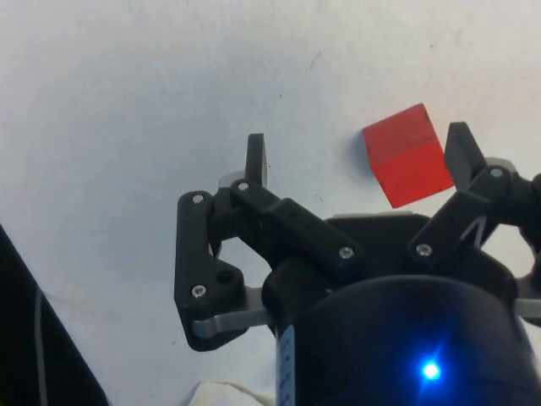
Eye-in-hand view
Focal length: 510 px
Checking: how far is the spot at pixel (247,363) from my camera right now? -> Approx. 644 millimeters.
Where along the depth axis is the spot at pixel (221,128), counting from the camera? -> Approx. 409 millimeters.
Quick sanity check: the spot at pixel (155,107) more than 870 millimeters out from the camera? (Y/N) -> N.
